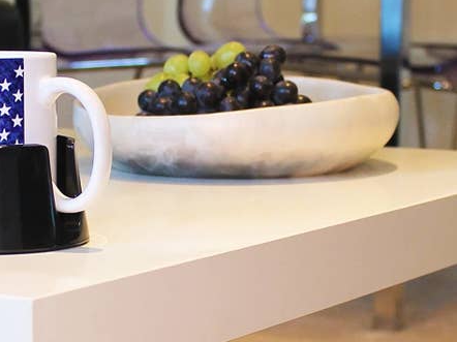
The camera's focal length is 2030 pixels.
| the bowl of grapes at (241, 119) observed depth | 1.53 meters. |
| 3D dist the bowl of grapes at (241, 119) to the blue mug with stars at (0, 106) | 0.35 meters. |
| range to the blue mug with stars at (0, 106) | 1.22 meters. |
